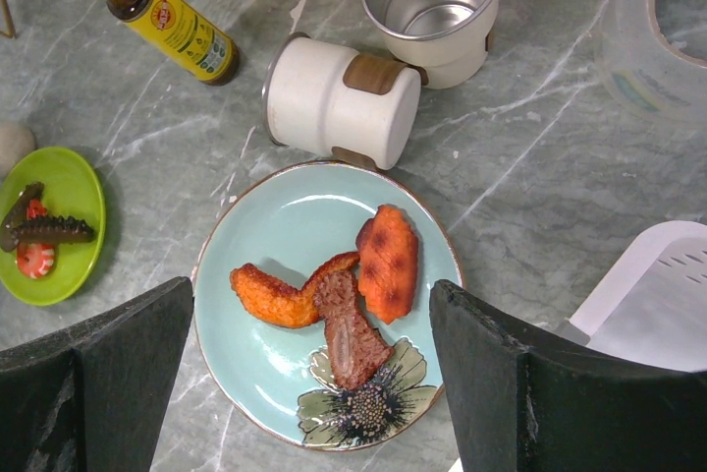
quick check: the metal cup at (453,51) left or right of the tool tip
right
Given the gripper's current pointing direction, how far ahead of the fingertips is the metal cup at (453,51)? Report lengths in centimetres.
15.8 centimetres
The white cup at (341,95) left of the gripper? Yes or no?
no
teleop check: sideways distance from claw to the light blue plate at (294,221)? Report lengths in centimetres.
left 1.9 centimetres
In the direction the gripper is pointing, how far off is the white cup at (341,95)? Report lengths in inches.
5.7 inches
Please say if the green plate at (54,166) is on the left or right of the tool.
left
